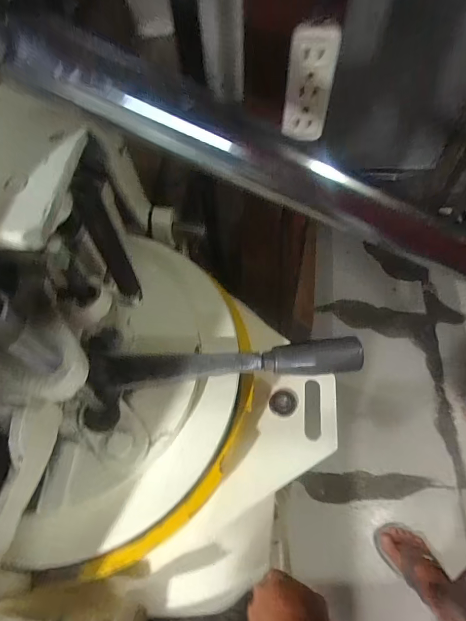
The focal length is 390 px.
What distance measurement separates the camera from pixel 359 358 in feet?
1.322

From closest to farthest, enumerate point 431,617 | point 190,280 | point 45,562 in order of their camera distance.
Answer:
point 45,562
point 190,280
point 431,617

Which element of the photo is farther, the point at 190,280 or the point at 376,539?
the point at 376,539

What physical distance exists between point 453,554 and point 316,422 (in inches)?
37.54

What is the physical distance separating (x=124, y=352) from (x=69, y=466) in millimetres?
120

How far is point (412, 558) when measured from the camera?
1030 mm

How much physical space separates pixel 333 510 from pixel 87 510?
990mm

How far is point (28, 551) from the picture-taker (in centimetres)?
34.2

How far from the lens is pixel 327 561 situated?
1.090 m

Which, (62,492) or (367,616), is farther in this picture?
(367,616)

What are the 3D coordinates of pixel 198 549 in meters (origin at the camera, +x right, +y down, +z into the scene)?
(-0.040, 0.280, 0.461)

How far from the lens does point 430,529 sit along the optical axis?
112.0 centimetres

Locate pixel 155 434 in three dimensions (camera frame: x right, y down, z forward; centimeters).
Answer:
(-7.4, 11.9, 37.6)

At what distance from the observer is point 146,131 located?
0.163m

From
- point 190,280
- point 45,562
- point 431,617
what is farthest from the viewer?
point 431,617

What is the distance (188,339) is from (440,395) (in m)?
1.170

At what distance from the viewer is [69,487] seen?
1.161ft

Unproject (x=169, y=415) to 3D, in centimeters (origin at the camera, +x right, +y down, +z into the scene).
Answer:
(-6.3, 10.4, 39.0)

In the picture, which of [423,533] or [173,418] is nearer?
[173,418]

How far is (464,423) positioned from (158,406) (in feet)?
3.923

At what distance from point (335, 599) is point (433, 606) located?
9.58 inches

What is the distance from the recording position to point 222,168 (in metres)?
0.174

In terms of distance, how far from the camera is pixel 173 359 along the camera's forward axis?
1.313ft
